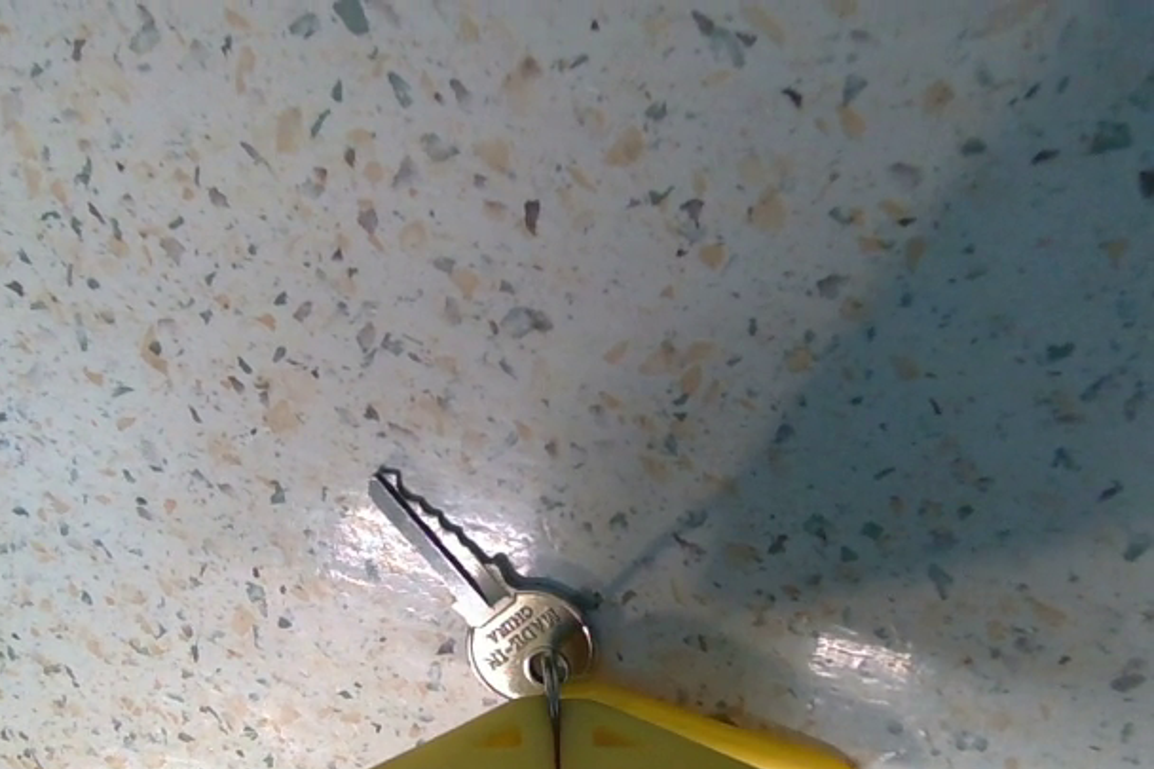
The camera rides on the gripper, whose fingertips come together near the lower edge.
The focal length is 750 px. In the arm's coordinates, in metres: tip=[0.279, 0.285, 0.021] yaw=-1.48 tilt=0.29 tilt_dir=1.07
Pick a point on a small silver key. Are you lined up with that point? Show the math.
Small silver key: at (519, 621)
Going straight down, the gripper lands at: (576, 696)
Gap right in the picture ≈ -0.008 m
Gap up in the picture ≈ 0.011 m
Picture right, in the arm's axes = (cos(yaw), sin(yaw)) = (cos(-1.48), sin(-1.48)) = (0.091, -0.996)
Picture up, in the arm's axes = (-sin(yaw), cos(yaw)) = (0.996, 0.091)
Move = gap right * picture right + gap up * picture up = -0.008 * (0.091, -0.996) + 0.011 * (0.996, 0.091) = (0.010, 0.009) m
Target = tip + move = (0.279, 0.285) + (0.010, 0.009) = (0.289, 0.294) m
Length of the move = sqrt(0.010^2 + 0.009^2) = 0.013 m
Lined up (within 0.02 m)? 0.013 < 0.02, so yes
